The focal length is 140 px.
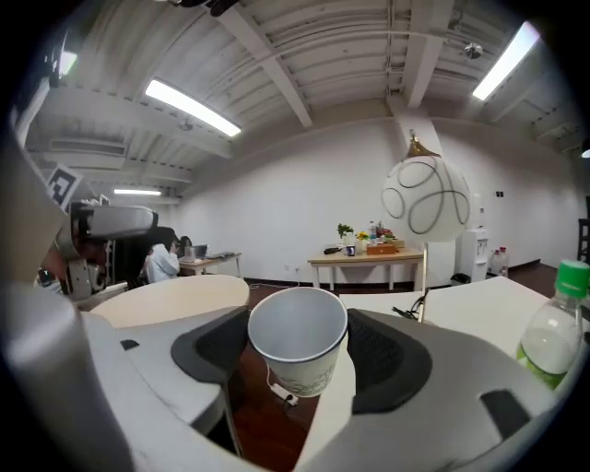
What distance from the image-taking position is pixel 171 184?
355.7cm

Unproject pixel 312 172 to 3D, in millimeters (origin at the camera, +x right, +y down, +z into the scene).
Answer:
(287, -1100, 2168)

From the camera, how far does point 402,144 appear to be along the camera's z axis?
5.080 ft

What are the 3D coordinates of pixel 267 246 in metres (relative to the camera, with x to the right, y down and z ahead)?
(-0.542, 0.145, 2.679)

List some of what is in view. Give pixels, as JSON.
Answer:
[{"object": "cup", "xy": [298, 336]}]

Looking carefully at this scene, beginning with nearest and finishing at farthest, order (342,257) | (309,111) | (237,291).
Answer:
(237,291) → (342,257) → (309,111)

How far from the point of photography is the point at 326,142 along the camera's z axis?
2.01 meters

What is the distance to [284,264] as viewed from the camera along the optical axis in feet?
8.53

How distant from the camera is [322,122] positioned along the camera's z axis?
6.223 ft

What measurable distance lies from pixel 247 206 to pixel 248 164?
0.89 meters

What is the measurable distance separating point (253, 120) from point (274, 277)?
2.98 metres

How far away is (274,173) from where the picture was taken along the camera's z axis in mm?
2418

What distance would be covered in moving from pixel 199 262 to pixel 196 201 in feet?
9.04

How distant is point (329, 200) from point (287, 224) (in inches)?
33.14

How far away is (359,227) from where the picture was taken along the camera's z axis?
2038 millimetres

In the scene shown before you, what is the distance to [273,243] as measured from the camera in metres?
2.62

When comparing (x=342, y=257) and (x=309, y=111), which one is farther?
(x=309, y=111)

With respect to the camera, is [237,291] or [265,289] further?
[265,289]
